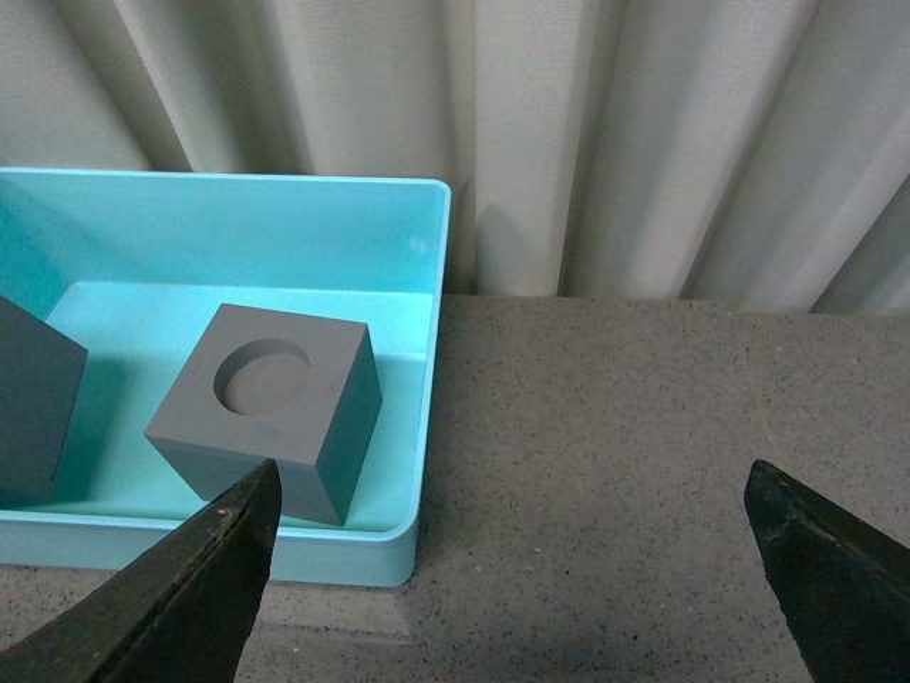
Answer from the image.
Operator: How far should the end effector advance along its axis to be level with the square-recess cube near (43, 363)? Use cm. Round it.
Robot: 19 centimeters.
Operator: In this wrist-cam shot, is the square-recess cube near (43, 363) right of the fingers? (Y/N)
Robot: N.
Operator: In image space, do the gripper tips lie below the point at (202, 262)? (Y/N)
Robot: Y.
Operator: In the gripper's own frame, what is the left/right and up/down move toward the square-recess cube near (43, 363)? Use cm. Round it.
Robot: 24 centimeters left, then 10 centimeters down.
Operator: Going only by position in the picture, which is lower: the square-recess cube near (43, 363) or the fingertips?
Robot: The fingertips.
